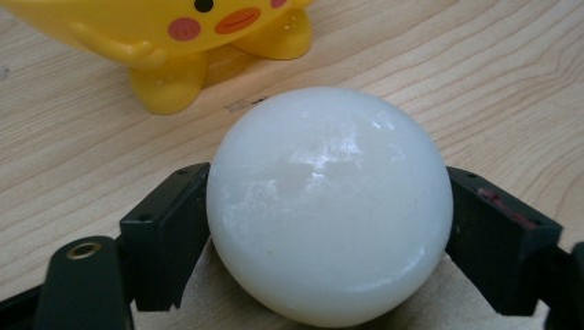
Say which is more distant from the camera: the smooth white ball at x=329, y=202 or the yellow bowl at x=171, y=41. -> The yellow bowl, by depth.
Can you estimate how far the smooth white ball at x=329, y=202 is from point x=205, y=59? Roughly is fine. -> About 103 mm apart.
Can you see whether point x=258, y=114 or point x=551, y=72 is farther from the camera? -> I think point x=551, y=72.
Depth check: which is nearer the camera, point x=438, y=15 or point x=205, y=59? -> Point x=205, y=59 is closer.
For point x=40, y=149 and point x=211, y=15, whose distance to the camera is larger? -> It would be point x=40, y=149.
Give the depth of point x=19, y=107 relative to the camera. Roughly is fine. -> Its depth is about 132 mm.
